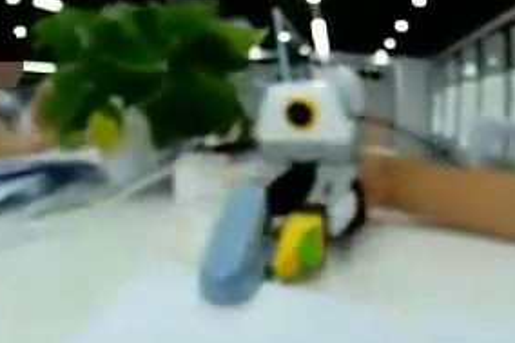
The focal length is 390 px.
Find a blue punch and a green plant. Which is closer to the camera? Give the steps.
Blue punch: pixel (236, 262), depth ≈ 19.2 cm
Green plant: pixel (167, 62), depth ≈ 37.3 cm
Comparison: 19.2 < 37.3
Answer: blue punch
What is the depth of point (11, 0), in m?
3.804
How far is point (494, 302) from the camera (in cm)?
19.9
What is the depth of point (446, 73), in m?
5.432
